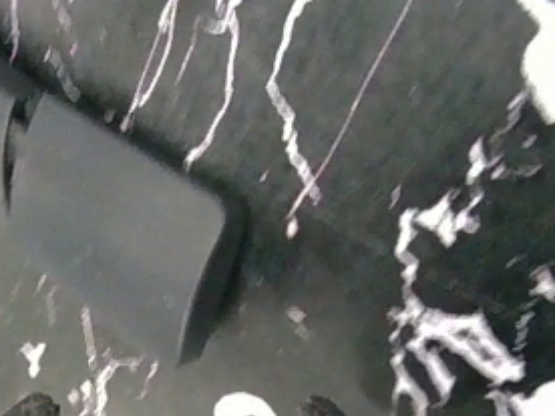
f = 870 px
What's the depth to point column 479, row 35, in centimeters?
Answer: 12cm
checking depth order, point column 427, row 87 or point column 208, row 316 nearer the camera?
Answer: point column 427, row 87
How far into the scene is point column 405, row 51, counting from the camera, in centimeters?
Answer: 13cm
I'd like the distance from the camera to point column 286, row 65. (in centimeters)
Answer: 14cm
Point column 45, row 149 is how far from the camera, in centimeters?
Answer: 18cm
